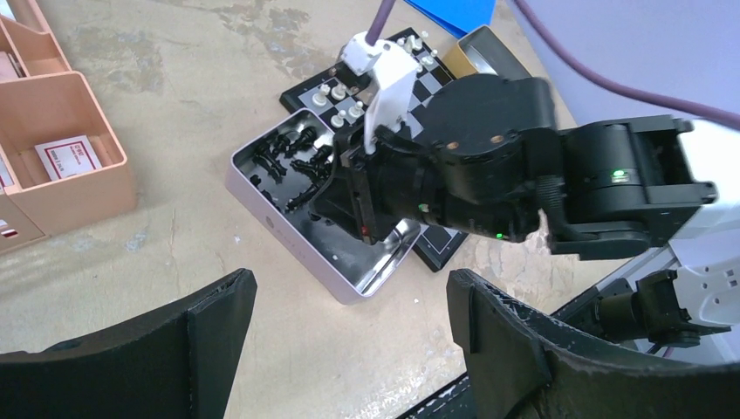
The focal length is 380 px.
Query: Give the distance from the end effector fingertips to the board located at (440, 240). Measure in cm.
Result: I'd put it at 33 cm.
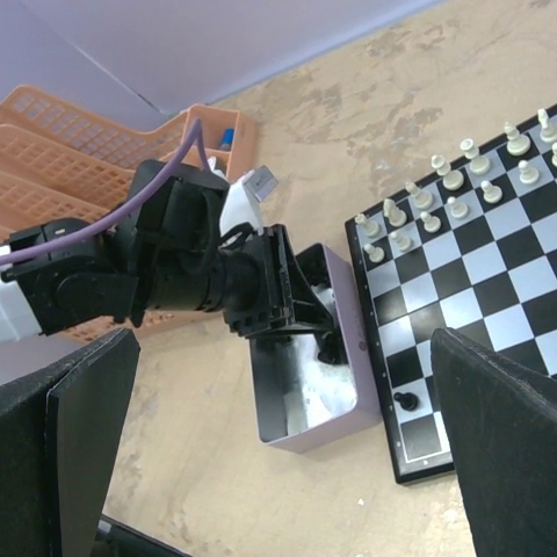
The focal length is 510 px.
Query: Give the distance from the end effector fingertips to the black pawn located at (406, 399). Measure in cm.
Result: I'd put it at 31 cm.
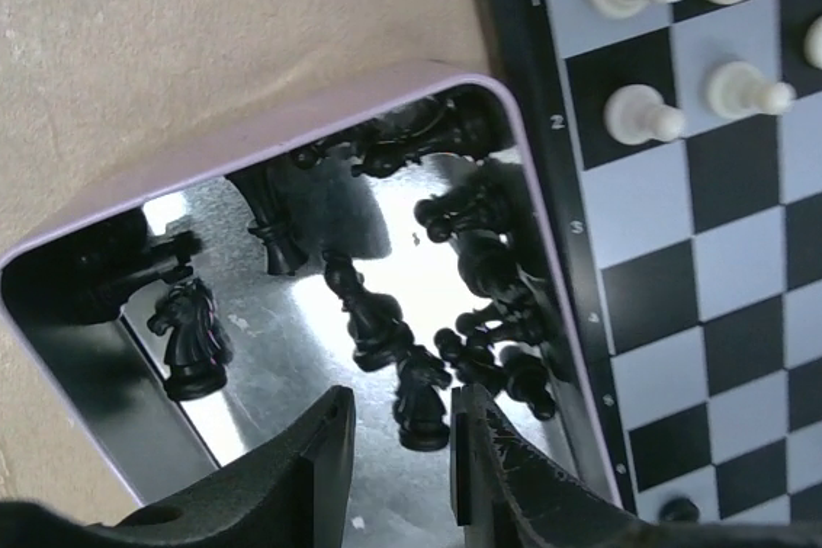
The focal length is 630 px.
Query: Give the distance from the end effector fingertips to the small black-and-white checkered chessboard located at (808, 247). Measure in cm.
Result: I'd put it at 15 cm.
